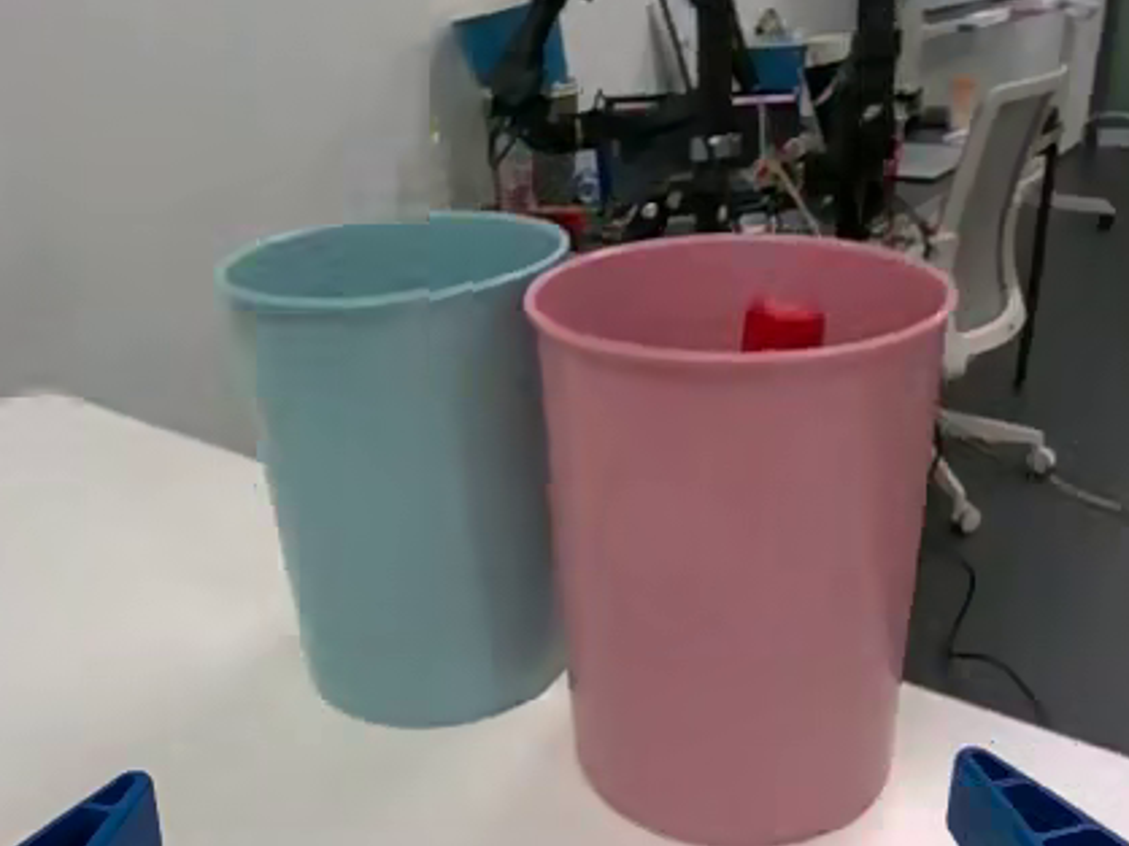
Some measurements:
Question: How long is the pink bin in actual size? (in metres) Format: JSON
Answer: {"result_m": 0.265}

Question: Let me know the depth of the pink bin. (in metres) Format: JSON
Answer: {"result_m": 0.383}

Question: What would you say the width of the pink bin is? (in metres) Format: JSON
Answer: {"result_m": 0.139}

